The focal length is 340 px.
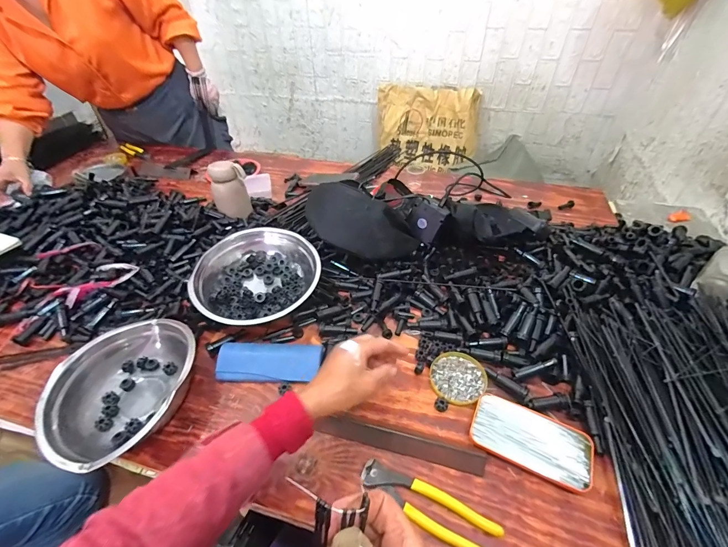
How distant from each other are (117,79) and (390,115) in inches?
41.57

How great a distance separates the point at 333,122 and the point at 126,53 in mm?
1031

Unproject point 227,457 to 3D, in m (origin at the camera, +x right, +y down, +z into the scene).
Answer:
(-0.133, 0.179, 0.328)

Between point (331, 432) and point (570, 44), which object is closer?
point (331, 432)

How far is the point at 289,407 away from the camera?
1.192 feet

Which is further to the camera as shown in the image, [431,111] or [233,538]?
[431,111]

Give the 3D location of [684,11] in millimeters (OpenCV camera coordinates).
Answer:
(998, -815, 1047)

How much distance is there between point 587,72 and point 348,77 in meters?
1.07

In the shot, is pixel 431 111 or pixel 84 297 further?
pixel 431 111

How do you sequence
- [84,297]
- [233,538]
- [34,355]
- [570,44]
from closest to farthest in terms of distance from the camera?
[34,355]
[84,297]
[233,538]
[570,44]

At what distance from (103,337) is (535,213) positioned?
36.24 inches

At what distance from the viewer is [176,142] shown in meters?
1.28

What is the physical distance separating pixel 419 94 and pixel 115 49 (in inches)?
43.78

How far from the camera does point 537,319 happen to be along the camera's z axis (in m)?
0.56

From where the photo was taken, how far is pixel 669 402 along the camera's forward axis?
0.45 meters

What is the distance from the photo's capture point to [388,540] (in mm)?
255

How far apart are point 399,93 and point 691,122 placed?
1.04 meters

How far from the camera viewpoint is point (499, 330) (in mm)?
560

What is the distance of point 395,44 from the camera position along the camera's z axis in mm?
1564

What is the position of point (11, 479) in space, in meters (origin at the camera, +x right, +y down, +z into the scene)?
(-0.669, 0.391, 0.639)

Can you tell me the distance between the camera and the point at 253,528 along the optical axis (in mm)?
989

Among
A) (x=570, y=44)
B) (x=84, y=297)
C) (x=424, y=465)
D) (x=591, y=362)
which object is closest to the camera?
(x=424, y=465)

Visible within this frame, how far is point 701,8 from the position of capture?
1.01 metres
